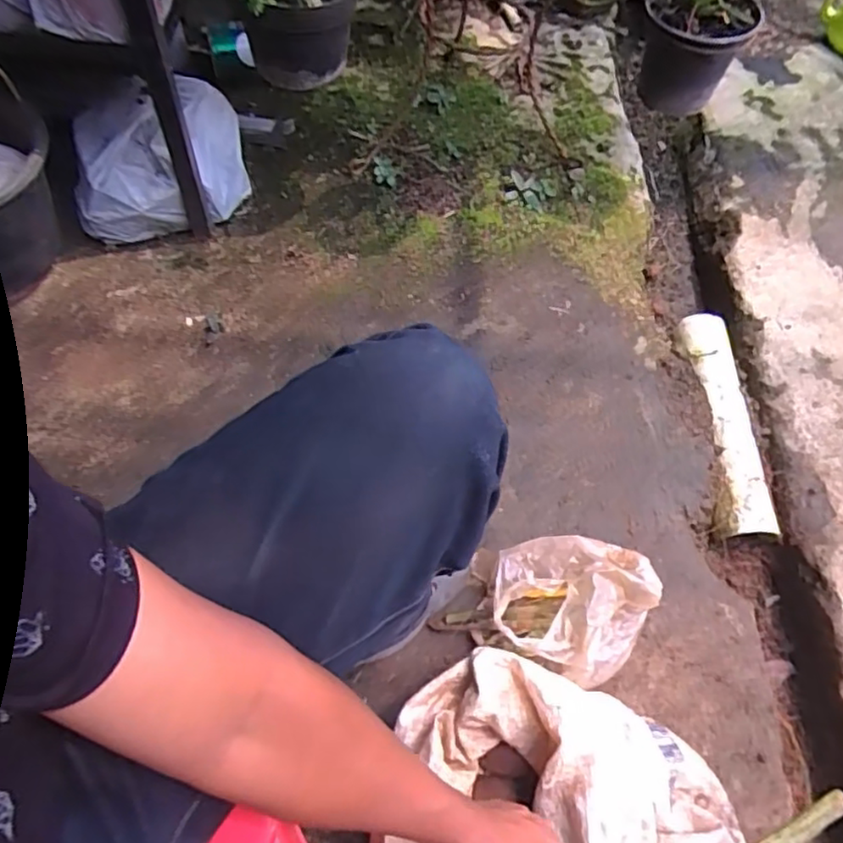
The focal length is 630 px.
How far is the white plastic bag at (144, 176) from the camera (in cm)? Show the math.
Edge pixels: (75, 187), (252, 187)
Physical span ≈ 27.0 cm
Span in the image = 252 - 75 = 177 px
Depth = focal length * physical span / span in the image = 630 * 27.0 / 177 = 96.1 cm
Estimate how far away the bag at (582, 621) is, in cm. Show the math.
Edge pixels: (490, 596), (662, 596)
Physical span ≈ 20.7 cm
Span in the image = 662 - 490 = 172 px
Depth = focal length * physical span / span in the image = 630 * 20.7 / 172 = 75.8 cm
